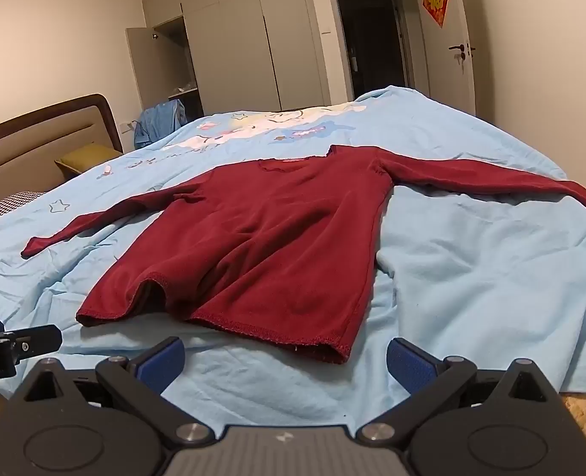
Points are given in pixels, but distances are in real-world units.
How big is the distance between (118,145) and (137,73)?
1030 mm

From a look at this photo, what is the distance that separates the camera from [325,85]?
2.711m

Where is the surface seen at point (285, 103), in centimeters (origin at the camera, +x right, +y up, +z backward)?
(-6.7, 128.7, -284.2)

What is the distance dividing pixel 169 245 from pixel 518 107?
94.13 inches

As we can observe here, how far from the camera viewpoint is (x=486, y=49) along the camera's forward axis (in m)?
1.865

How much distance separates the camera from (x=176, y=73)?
10.168 ft

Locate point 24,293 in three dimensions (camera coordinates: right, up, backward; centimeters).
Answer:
(-41.9, -7.6, -35.5)

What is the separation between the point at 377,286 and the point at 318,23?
2965 millimetres

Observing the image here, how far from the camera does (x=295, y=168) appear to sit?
2.013ft

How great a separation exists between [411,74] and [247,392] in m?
4.356

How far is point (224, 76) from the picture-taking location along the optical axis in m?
2.779

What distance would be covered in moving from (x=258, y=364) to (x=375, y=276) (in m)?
0.130

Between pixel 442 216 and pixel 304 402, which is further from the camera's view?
pixel 442 216

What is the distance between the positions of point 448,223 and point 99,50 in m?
3.019

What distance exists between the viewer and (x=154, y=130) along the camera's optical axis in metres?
2.586

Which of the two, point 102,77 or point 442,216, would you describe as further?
point 102,77

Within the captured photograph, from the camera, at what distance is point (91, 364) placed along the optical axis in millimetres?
251

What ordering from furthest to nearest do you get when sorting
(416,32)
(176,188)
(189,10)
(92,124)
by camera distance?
1. (416,32)
2. (189,10)
3. (92,124)
4. (176,188)

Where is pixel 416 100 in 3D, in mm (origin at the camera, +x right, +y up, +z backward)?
(481, 547, -1094)

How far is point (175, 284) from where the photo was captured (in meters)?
0.251

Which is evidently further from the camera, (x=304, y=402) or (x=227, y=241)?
(x=227, y=241)

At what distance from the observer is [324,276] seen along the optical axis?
28.5cm

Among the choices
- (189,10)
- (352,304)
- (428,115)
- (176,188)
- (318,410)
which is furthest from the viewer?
(189,10)
